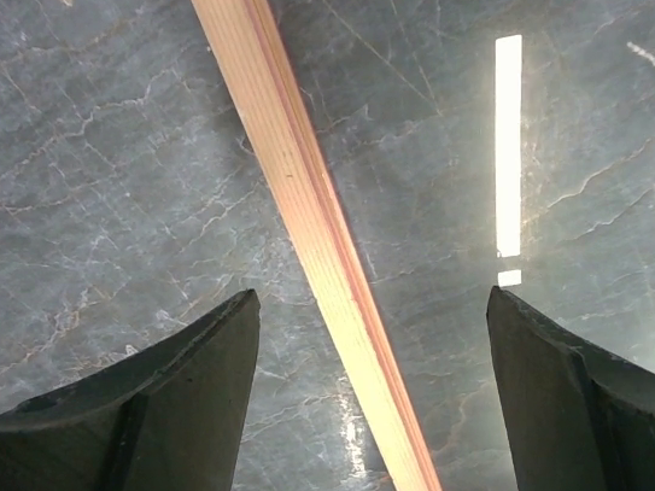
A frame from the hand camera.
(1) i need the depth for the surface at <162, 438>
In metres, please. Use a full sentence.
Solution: Along the camera's viewing axis, the surface at <162, 438> is 0.086 m out.
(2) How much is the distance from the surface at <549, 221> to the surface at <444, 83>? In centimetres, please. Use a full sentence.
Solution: Between the surface at <549, 221> and the surface at <444, 83>, the distance is 7.7 cm.
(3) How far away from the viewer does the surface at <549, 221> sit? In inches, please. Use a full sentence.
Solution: The surface at <549, 221> lies at roughly 8.5 in from the camera.
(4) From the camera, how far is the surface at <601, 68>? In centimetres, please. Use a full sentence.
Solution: The range from the camera to the surface at <601, 68> is 18.7 cm.
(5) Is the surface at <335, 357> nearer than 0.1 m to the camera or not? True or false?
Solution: false
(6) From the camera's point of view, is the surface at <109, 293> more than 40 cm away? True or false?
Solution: false
